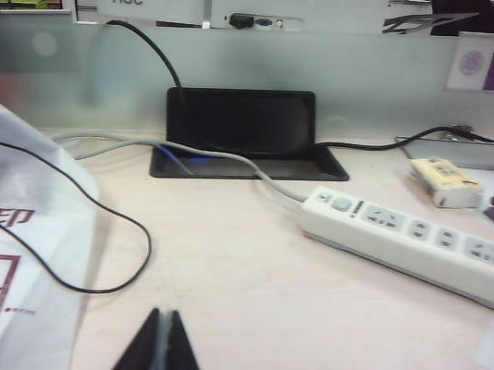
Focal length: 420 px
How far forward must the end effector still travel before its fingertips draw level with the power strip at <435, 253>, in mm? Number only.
213
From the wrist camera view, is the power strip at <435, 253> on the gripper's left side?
No.
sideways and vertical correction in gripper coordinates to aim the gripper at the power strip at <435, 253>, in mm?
205 right, then 177 down
